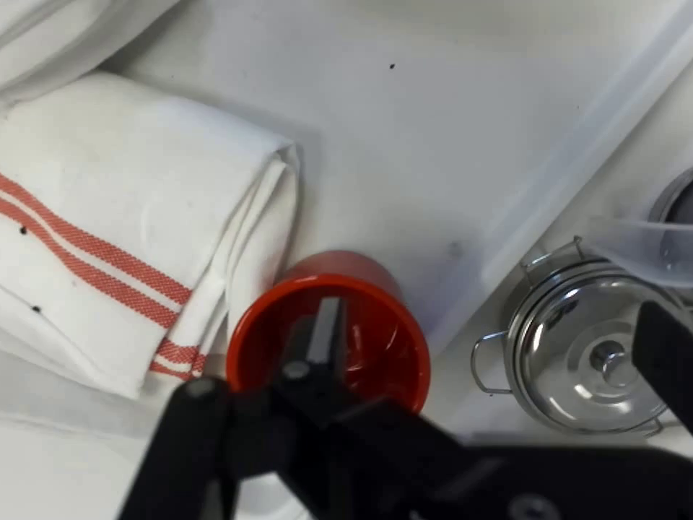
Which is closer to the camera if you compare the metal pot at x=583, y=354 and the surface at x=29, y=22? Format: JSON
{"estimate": "surface at x=29, y=22"}

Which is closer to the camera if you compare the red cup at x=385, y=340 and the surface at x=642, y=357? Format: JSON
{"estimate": "surface at x=642, y=357"}

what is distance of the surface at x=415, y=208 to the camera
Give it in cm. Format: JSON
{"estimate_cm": 30}

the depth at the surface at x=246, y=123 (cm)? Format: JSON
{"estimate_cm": 27}

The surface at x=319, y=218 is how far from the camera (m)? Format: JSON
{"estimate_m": 0.30}

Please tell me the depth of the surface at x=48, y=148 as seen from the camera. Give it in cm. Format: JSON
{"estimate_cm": 28}

